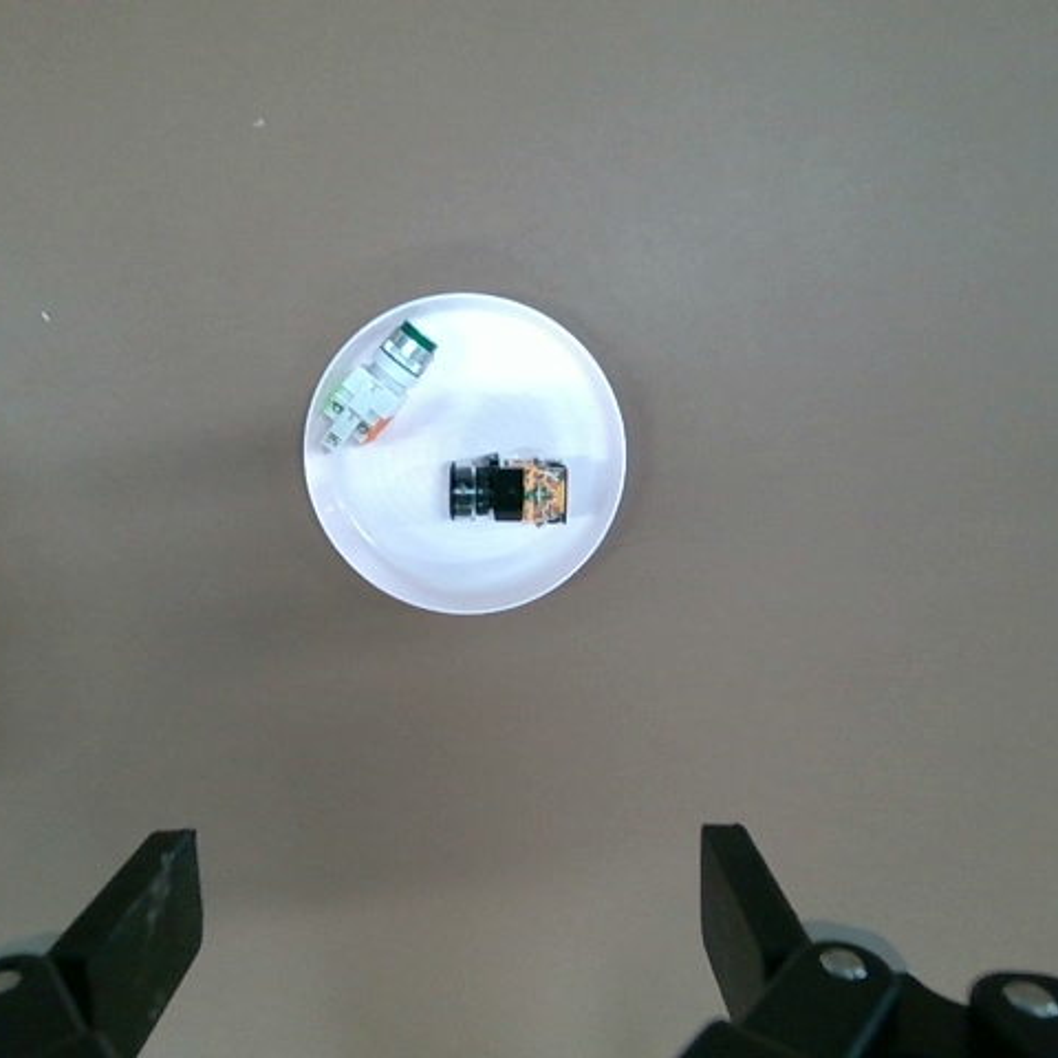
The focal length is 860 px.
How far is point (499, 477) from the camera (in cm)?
47.7
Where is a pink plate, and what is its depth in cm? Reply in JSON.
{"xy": [468, 578], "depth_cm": 51.6}
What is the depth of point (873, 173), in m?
0.46
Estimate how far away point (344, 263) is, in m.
0.48
